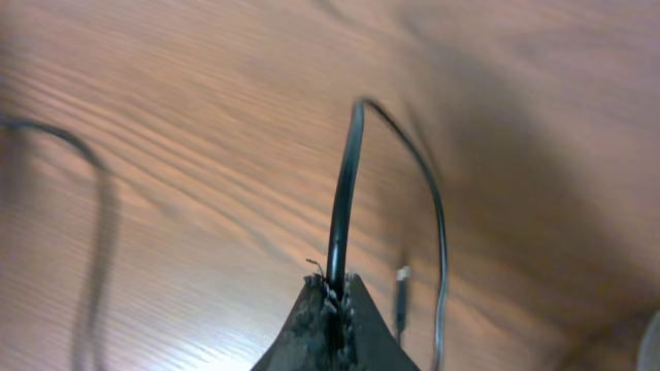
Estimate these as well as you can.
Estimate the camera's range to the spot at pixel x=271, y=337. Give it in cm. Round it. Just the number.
23
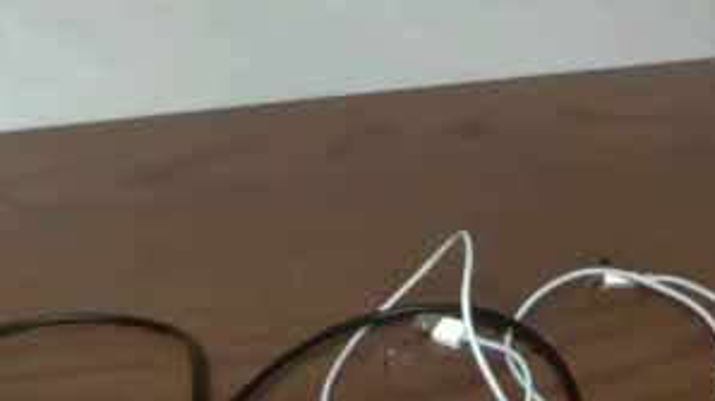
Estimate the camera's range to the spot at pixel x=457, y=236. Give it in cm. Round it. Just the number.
43
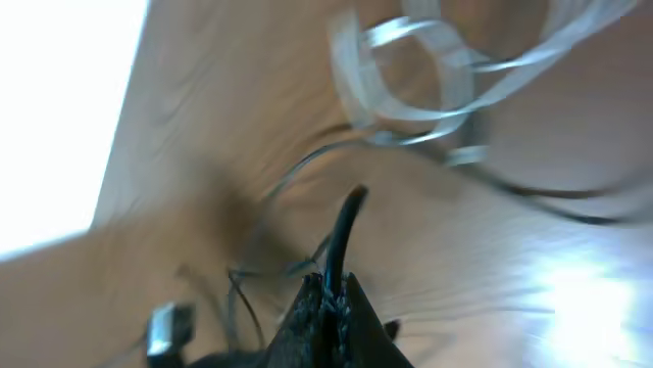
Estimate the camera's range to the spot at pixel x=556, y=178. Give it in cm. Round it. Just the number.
20
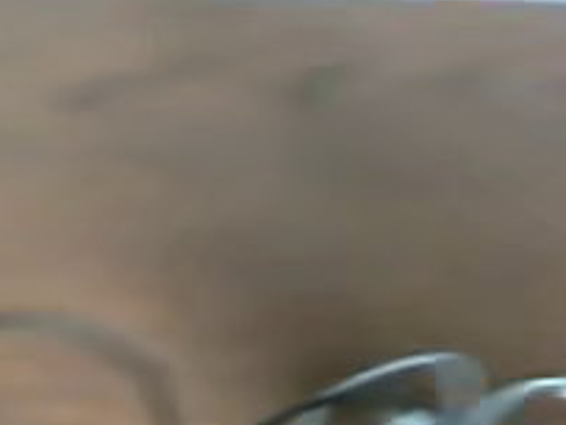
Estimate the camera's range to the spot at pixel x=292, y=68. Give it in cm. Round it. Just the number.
60
